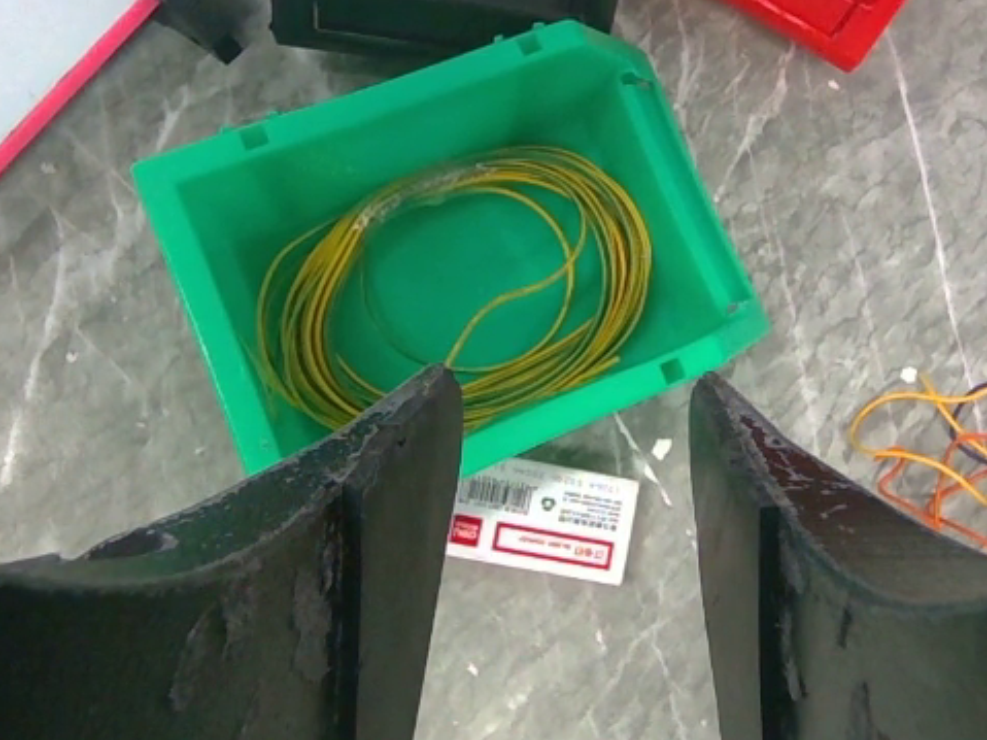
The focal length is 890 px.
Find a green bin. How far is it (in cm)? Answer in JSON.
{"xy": [202, 194], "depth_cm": 26.3}
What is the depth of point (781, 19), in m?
0.36
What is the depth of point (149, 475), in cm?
30.8
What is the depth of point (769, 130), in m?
0.39
